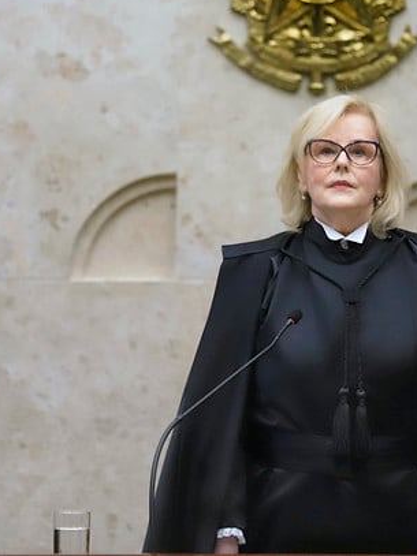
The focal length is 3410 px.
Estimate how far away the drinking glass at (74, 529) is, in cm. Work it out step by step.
Opposite edges: (72, 510), (72, 554)
Real size ≈ 7.1 cm
Size in pixels = 554 − 510 = 44 px
Depth = focal length × real size ÷ size in pixels = 3410 × 7.1 ÷ 44 = 550.2 cm
